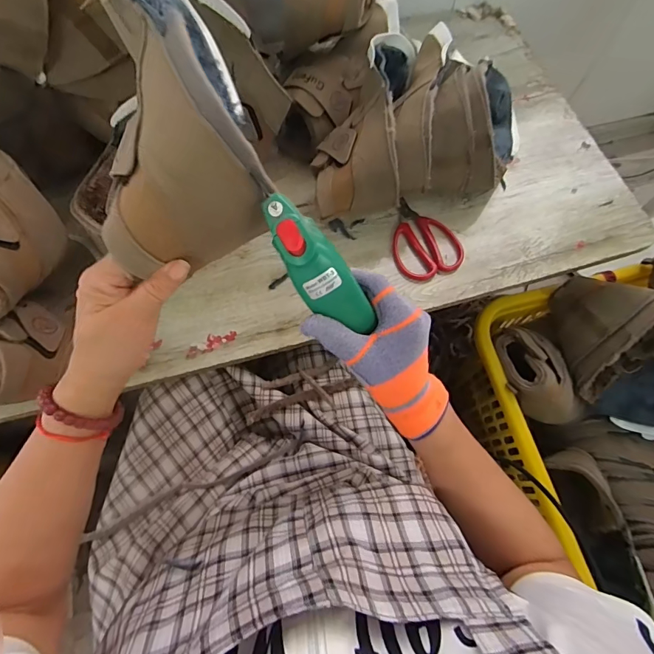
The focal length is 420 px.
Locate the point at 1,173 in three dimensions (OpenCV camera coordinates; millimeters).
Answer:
(-359, -172, 458)

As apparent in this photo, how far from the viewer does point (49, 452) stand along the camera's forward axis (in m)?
0.313

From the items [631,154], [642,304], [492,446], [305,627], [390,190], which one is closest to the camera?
[305,627]

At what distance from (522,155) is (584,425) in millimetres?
503

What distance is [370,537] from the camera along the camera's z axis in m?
0.297

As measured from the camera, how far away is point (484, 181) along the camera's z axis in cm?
59.7

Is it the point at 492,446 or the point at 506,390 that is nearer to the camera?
the point at 506,390

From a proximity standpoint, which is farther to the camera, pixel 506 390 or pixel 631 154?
pixel 631 154

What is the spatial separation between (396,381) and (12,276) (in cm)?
41.0

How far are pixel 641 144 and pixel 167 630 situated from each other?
1911mm

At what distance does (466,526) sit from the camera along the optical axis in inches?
14.35

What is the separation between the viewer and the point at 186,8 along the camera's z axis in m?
0.343

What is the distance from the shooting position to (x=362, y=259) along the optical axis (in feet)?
1.983

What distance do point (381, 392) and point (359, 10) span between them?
1.692ft

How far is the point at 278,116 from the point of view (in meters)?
0.575

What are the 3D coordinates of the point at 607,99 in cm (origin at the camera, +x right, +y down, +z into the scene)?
(94.6, -76.9, 133.0)

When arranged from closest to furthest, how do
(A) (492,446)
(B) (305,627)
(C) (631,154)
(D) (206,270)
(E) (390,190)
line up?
1. (B) (305,627)
2. (E) (390,190)
3. (D) (206,270)
4. (A) (492,446)
5. (C) (631,154)

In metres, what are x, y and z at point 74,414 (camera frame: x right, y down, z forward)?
(-0.180, 0.061, 0.306)

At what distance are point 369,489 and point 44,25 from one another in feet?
1.814

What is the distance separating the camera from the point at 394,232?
62.5cm

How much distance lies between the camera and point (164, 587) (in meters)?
0.308

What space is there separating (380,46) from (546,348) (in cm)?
54.7
